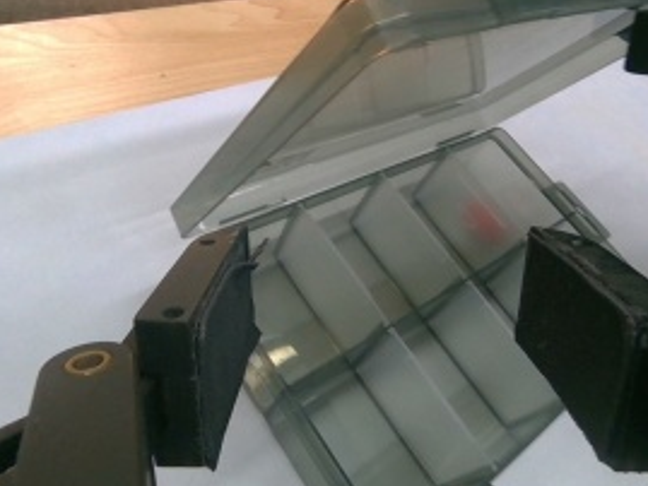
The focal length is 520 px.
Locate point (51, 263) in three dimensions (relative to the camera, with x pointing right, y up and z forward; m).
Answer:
(-0.112, -0.009, 0.217)

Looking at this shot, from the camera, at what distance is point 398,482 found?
20.8cm

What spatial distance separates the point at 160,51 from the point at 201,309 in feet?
1.00

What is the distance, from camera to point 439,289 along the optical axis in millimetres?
238

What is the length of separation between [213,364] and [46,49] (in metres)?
0.30

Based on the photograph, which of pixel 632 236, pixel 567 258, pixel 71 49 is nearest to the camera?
pixel 567 258

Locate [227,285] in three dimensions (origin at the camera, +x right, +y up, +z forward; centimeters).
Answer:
(-1.6, -0.7, 8.7)

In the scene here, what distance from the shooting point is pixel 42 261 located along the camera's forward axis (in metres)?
0.22

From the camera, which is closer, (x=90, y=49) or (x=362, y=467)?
(x=362, y=467)

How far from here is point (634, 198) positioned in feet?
1.23

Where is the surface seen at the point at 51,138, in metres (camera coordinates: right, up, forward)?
(-0.128, 0.049, 0.251)

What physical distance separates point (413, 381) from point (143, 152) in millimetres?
171

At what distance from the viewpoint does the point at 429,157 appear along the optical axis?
10.68 inches

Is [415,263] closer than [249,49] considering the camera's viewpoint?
Yes

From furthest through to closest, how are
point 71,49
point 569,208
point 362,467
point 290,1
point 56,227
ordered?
point 290,1 > point 71,49 > point 569,208 > point 56,227 > point 362,467

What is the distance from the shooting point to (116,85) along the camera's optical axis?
0.31 m

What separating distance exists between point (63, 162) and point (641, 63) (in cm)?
24.9

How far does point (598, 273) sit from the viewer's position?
80mm

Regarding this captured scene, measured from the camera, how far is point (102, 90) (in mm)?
305

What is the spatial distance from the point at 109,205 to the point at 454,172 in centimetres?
16.8

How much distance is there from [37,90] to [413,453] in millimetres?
270

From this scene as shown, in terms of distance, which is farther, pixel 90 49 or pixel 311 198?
pixel 90 49

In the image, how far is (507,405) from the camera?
23.2 cm
